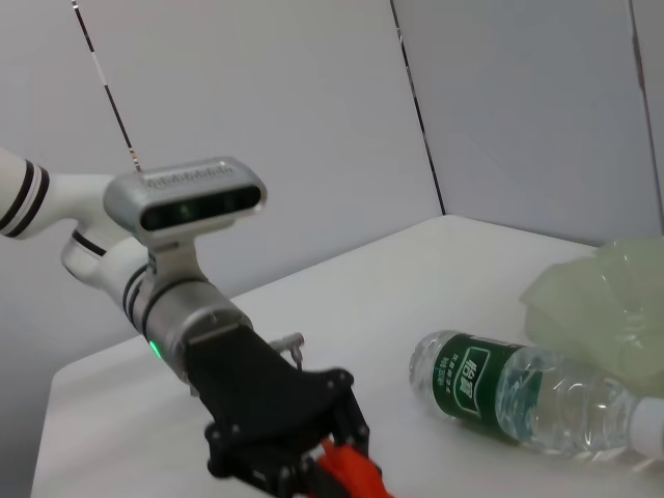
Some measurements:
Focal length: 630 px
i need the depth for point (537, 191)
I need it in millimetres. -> 755 mm
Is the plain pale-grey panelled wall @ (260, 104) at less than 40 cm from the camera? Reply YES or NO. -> NO
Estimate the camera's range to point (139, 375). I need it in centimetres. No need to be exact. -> 72 cm
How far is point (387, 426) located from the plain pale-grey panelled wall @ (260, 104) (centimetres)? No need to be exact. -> 54 cm
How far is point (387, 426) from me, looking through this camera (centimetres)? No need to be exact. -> 48 cm
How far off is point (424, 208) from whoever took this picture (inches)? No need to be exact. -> 38 in
